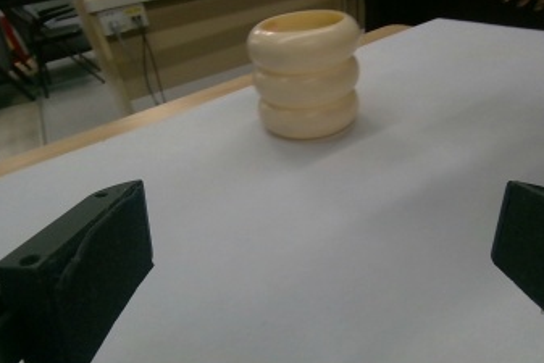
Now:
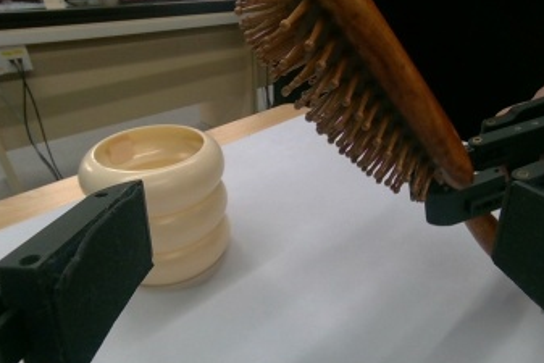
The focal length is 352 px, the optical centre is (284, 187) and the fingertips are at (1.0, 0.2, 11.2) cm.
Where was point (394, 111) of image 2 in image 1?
out of view
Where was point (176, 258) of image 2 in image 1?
[313, 116]
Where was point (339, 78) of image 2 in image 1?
out of view
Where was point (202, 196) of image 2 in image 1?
[340, 60]
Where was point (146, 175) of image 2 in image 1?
[298, 36]
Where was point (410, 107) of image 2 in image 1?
out of view
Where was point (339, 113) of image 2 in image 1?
out of view
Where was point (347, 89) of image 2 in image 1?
out of view
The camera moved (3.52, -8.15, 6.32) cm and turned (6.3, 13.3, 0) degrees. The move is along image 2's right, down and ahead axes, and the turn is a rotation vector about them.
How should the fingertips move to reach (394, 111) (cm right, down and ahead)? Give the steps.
Same point in image 1: out of view, so can't triangulate
Estimated depth ~ 13.7 cm
Right of the camera = (x - centre x) * depth / focal length = (394 - 284) * 13.7 / 352 = 4.3 cm
Down from the camera = (y - centre y) * depth / focal length = (111 - 187) * 13.7 / 352 = -3.0 cm
Offset = (right, down, depth) - fingertips = (4.3, -3.0, 13.7) - (1.0, 0.2, 11.2) = (3.3, -3.2, 2.5) cm
Between the fingers? no
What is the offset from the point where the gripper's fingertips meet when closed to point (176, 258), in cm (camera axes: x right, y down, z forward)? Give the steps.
Same point in image 1: (313, 116)
Lens distortion: small
With the camera's turn undone = (313, 116) rotated by (-6.3, -13.3, 0) degrees = (231, 155)
Parallax in y = 155 - 258 = -103 px
Pixels from centre = 155 - 187 = -32 px
Depth = (focal length * move down - pixels from centre * move ahead) / parallax = (352 * (-8.15) - (-32) * 6.32) / (-103) = (-2868.8 - (-202.24)) / (-103) = -2666.56 / (-103) = 25.9 cm
Right of the camera = (x - centre x) * depth / focal length = (176 - 284) * 25.9 / 352 = -7.9 cm
Down from the camera = (y - centre y) * depth / focal length = (258 - 187) * 25.9 / 352 = 5.2 cm
Offset = (right, down, depth) - fingertips = (-7.9, 5.2, 25.9) - (1.0, 0.2, 11.2) = (-8.9, 5.0, 14.7) cm
Between the fingers? no
